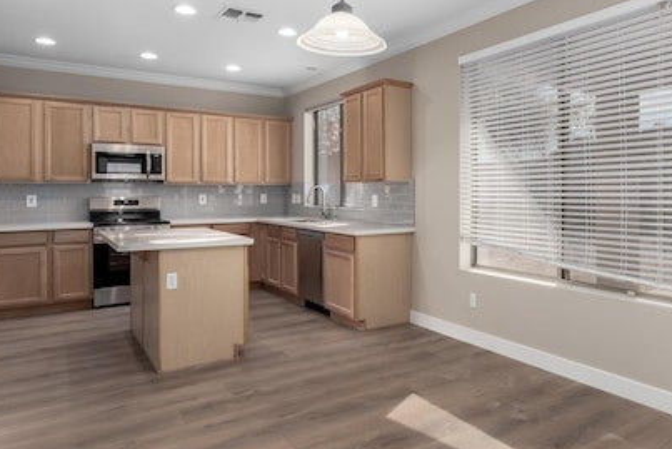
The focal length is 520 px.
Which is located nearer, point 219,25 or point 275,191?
point 219,25

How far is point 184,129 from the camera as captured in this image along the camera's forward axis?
6.55 metres

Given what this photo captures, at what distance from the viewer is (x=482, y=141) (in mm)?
4123

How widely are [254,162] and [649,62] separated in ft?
16.7

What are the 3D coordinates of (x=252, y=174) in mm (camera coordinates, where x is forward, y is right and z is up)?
(7040, -1078, 677)

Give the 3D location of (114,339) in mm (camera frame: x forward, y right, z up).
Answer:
(4701, -1845, -956)

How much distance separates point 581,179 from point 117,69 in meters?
5.45

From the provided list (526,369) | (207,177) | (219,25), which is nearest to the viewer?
(526,369)

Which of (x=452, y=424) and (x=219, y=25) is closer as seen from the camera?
(x=452, y=424)

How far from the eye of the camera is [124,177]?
6.19 meters

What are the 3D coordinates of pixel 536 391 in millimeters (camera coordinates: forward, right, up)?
(3219, 1257, -1039)

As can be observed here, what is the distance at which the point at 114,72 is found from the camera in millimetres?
6436

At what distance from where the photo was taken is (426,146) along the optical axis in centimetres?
472

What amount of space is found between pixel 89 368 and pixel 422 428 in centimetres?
249

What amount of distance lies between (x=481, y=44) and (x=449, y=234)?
161cm

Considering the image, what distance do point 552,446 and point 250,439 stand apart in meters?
1.51

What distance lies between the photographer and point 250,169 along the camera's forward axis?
7026 mm

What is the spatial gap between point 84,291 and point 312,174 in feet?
9.61

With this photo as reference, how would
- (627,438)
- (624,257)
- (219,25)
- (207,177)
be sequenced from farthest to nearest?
(207,177)
(219,25)
(624,257)
(627,438)

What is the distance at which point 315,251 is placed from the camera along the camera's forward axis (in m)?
5.37

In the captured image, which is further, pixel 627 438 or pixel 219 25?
pixel 219 25

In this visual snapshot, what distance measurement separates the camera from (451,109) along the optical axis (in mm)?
4388

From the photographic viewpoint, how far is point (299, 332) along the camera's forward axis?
4.74 meters
